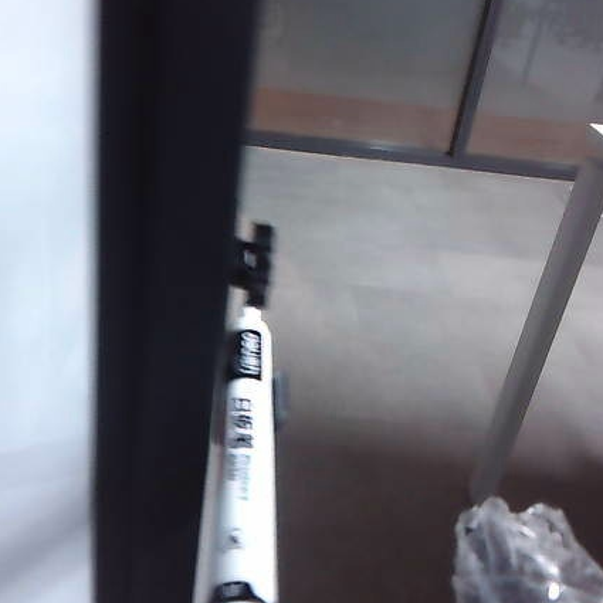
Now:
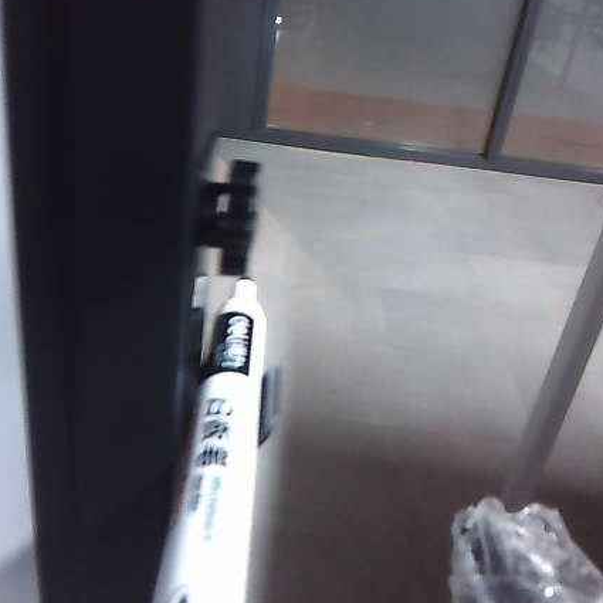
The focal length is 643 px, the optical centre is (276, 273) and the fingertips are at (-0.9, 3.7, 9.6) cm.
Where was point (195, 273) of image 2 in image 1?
[229, 306]
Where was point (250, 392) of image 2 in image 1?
[264, 393]
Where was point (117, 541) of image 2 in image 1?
[165, 508]
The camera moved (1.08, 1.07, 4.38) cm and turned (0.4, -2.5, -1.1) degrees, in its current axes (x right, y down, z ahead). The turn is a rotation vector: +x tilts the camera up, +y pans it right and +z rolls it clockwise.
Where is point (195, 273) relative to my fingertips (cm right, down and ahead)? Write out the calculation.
Same point in image 1: (229, 306)
Lens distortion: small
Corrected for the turn = (229, 306) rotated by (-0.4, 2.5, 1.1) degrees = (256, 310)
Disparity in x = 256 - 195 = 61 px
Pixels from centre = 256 - 276 = -20 px
Depth = (focal length × move right - pixels from centre × move ahead) / disparity = (643 × 1.08 - (-20) × 4.38) / 61 = (694.44 - (-87.6)) / 61 = 782.04 / 61 = 12.8 cm
Right of the camera = (x - centre x) × depth / focal length = (195 - 276) × 12.8 / 643 = -1.6 cm
Down from the camera = (y - centre y) × depth / focal length = (273 - 273) × 12.8 / 643 = 0.0 cm
From the fingertips = (right, down, depth) - fingertips = (-1.6, 0.0, 12.8) - (-0.9, 3.7, 9.6) = (-0.7, -3.7, 3.2) cm
Would closing now pinch that exact spot? no
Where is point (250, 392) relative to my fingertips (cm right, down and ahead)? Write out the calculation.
Same point in image 1: (264, 393)
Lens distortion: small
Corrected for the turn = (264, 393) rotated by (-0.4, 2.5, 1.1) degrees = (290, 398)
Disparity in x = 290 - 250 = 40 px
Pixels from centre = 290 - 276 = 14 px
Depth = (focal length × move right - pixels from centre × move ahead) / disparity = (643 × 1.08 - 14 × 4.38) / 40 = (694.44 - 61.32) / 40 = 633.12 / 40 = 15.8 cm
Right of the camera = (x - centre x) × depth / focal length = (250 - 276) × 15.8 / 643 = -0.6 cm
Down from the camera = (y - centre y) × depth / focal length = (392 - 273) × 15.8 / 643 = 2.9 cm
From the fingertips = (right, down, depth) - fingertips = (-0.6, 2.9, 15.8) - (-0.9, 3.7, 9.6) = (0.3, -0.8, 6.2) cm
Would closing now pinch that exact spot? no
